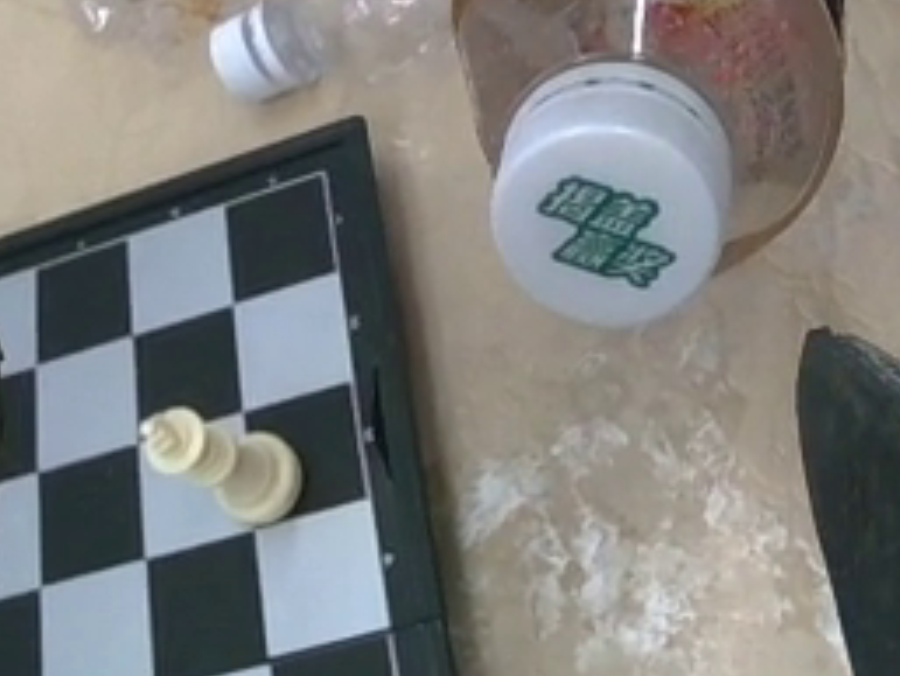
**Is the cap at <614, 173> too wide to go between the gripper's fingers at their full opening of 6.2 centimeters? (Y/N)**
N

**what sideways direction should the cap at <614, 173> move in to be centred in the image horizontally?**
left

